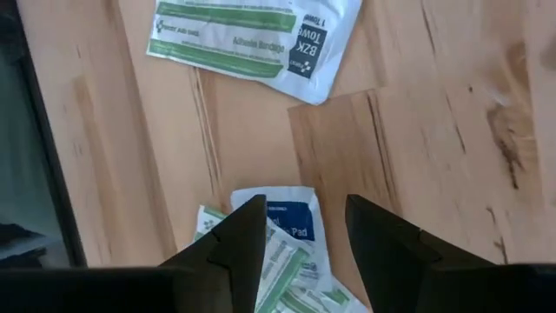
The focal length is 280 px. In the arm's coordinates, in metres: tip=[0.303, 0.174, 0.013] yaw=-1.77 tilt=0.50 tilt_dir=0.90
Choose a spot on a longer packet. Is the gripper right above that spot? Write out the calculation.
Longer packet: at (252, 31)
Spot straight below the gripper: (326, 192)
Offset right in the picture ≈ -0.033 m
Offset up in the picture ≈ 0.071 m
Picture right, in the arm's axes = (cos(yaw), sin(yaw)) = (cos(-1.77), sin(-1.77)) = (-0.198, -0.980)
Picture up, in the arm's axes = (-sin(yaw), cos(yaw)) = (0.980, -0.198)
Move = offset right × picture right + offset up × picture up = -0.033 × (-0.198, -0.980) + 0.071 × (0.980, -0.198) = (0.076, 0.018) m
Goal = tip + move = (0.303, 0.174) + (0.076, 0.018) = (0.379, 0.192) m
Distance to move = √(0.076² + 0.018²) = 0.078 m
Lined up (within 0.02 m)? 0.078 ≥ 0.02, so no
